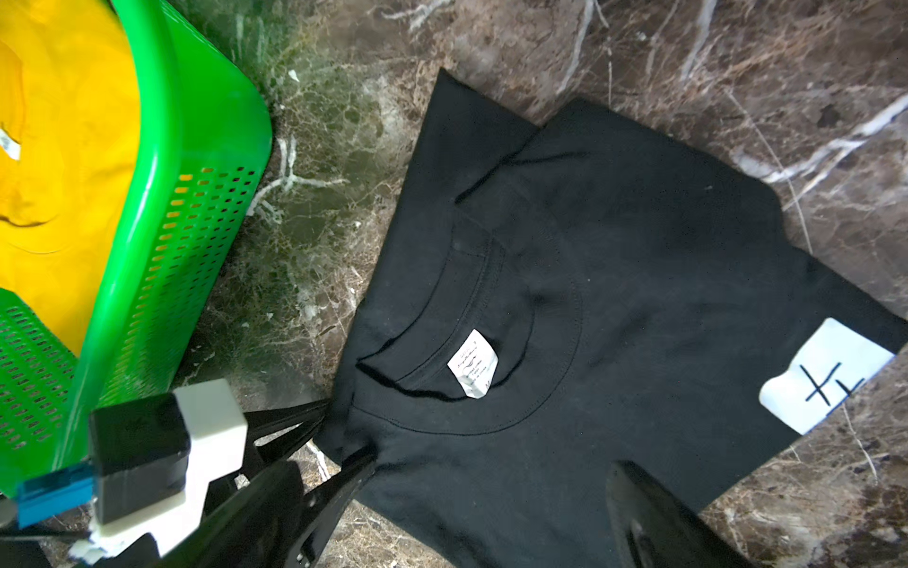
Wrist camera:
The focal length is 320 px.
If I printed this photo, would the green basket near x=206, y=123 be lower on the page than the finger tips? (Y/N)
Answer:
N
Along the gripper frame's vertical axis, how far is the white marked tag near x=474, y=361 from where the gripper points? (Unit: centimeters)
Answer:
4.0 cm down
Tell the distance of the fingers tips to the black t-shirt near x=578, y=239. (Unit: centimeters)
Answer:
about 12.5 cm
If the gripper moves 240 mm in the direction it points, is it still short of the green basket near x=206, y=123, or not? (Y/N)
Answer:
N
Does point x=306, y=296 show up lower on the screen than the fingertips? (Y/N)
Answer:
N
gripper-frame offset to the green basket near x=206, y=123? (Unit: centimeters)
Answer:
12.6 cm left, then 8.7 cm up, then 11.8 cm forward
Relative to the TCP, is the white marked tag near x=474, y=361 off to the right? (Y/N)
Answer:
Y
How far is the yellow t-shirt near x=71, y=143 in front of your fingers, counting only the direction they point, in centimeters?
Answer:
about 16.3 cm
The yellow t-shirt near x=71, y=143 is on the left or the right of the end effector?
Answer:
left
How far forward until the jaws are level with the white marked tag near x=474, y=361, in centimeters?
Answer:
about 9.9 cm
